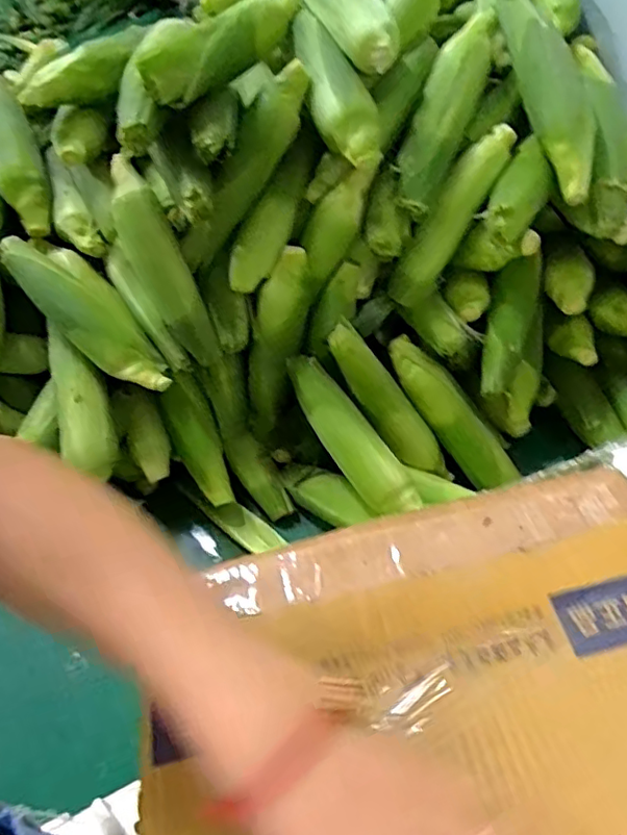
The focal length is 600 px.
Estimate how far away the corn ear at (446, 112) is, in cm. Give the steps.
Edges: (489, 7), (405, 208)
Actual span ≈ 23.0 cm
Span in pixels = √((489 − 405)² + (208 − 7)²) = 218 px
Distance = focal length × actual span / span in pixels = 600 × 23.0 / 218 = 63.3 cm
